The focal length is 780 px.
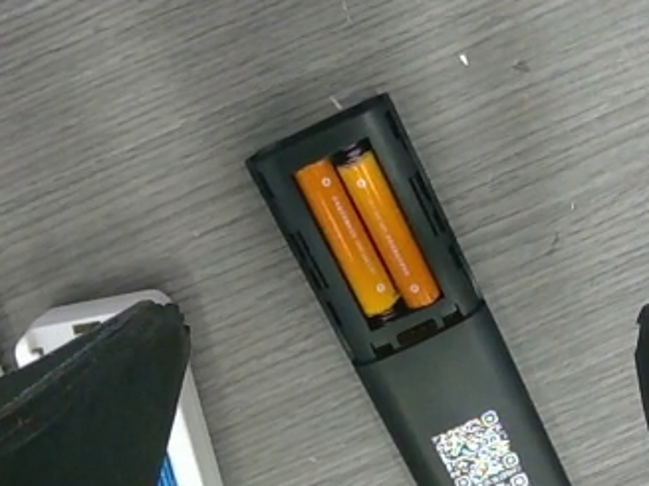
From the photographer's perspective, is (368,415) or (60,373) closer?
(60,373)

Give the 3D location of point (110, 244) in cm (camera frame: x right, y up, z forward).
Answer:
(-5.5, 0.0, 21.1)

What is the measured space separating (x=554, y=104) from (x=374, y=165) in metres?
0.05

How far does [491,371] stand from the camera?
0.678ft

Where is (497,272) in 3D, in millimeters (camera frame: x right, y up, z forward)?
(48, -8, 212)

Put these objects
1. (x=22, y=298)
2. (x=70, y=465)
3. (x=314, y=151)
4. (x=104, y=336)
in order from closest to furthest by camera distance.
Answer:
1. (x=70, y=465)
2. (x=104, y=336)
3. (x=314, y=151)
4. (x=22, y=298)

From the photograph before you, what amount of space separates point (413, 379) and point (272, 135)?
0.242 ft

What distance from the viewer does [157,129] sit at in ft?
0.67

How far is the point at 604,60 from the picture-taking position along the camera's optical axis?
0.644 ft

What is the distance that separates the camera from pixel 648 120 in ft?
0.66

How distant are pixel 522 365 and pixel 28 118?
0.15m

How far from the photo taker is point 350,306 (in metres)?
0.20

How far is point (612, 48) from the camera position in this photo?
195mm

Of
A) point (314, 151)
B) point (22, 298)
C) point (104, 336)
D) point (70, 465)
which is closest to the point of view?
point (70, 465)

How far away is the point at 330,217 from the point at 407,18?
54 millimetres

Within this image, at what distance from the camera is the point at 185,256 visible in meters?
0.21

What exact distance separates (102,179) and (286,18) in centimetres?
6.2

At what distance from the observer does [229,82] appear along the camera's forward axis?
20.0 centimetres

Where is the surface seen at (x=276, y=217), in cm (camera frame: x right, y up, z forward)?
(-1.2, 0.7, 20.1)

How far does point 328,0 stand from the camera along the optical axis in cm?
19.4

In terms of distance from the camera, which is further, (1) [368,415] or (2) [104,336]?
(1) [368,415]

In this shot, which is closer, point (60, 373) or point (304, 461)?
point (60, 373)
